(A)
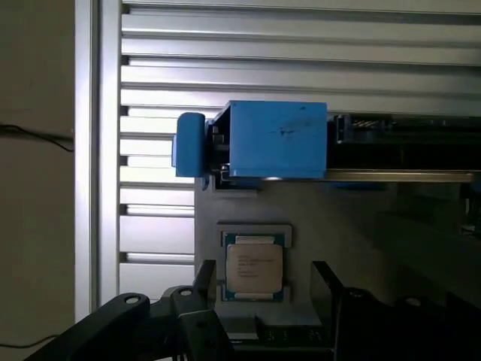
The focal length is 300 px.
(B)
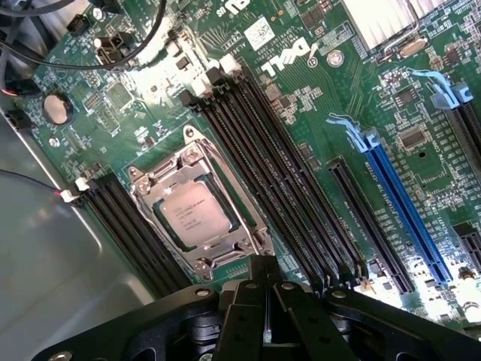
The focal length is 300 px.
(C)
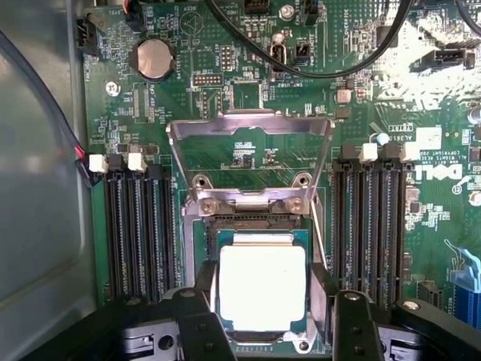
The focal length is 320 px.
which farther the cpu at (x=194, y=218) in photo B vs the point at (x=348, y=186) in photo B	cpu at (x=194, y=218) in photo B
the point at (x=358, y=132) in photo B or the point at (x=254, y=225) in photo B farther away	point at (x=254, y=225) in photo B
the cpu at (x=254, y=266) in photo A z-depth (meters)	0.22
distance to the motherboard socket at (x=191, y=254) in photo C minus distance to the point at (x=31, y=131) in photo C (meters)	0.04
